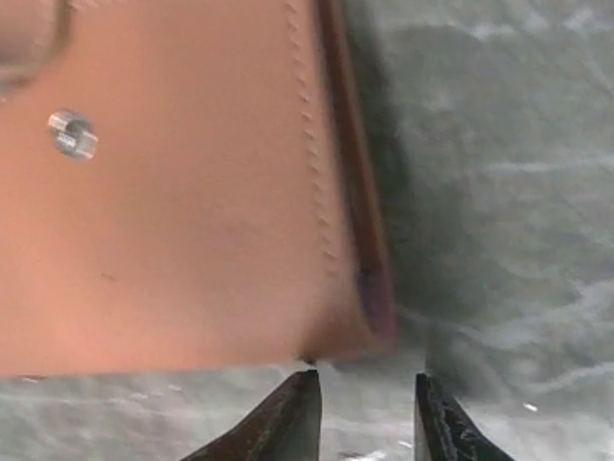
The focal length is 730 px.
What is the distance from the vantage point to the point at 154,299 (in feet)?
0.473

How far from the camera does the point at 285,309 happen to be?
0.133 meters

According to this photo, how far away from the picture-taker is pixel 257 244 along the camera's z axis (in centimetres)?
13.2

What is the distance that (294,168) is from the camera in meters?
0.128

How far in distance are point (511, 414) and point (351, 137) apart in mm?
65

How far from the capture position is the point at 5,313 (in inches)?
6.34

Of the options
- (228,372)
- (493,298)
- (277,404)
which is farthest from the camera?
(228,372)

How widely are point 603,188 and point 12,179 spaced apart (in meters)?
0.114

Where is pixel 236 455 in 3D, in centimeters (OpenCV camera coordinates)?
(-0.9, 3.0, 9.7)

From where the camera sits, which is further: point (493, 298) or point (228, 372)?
point (228, 372)

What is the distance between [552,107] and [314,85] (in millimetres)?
42

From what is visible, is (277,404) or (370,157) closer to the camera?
(277,404)

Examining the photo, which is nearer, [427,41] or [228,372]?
[427,41]

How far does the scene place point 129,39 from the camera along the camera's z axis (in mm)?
136

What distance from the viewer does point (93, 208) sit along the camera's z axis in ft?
0.476

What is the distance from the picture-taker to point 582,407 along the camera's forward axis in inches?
5.47

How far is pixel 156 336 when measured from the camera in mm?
147

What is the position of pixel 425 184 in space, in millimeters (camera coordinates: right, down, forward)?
(23, -9, 140)

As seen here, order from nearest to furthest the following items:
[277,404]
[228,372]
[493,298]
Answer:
[277,404]
[493,298]
[228,372]

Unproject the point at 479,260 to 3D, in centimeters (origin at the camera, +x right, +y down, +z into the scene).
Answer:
(3.4, 0.6, 14.0)

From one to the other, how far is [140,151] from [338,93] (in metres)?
0.037

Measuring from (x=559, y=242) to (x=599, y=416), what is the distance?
0.037 m
